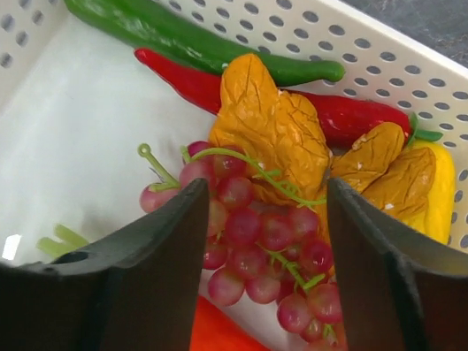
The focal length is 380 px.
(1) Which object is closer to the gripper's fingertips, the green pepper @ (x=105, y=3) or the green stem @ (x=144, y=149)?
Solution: green stem
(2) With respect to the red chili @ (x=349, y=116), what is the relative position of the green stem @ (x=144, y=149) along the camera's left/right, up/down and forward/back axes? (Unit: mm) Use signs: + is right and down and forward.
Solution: [-118, 20, -8]
